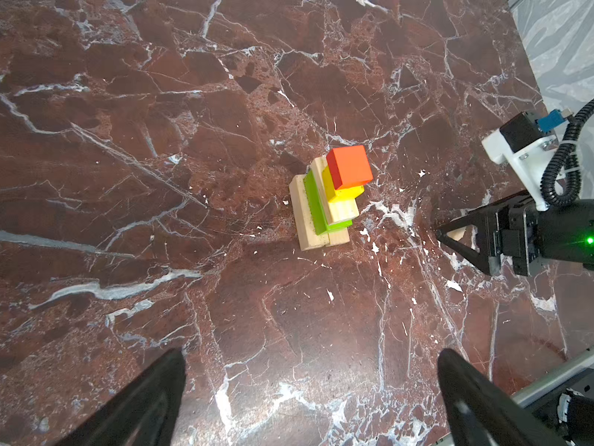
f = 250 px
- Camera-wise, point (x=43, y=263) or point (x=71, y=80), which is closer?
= point (x=43, y=263)
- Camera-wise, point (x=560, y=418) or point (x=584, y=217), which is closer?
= point (x=584, y=217)
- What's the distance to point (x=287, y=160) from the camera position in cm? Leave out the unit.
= 30.9
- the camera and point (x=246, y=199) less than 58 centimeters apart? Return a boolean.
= True
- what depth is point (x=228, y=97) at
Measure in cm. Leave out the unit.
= 30.5
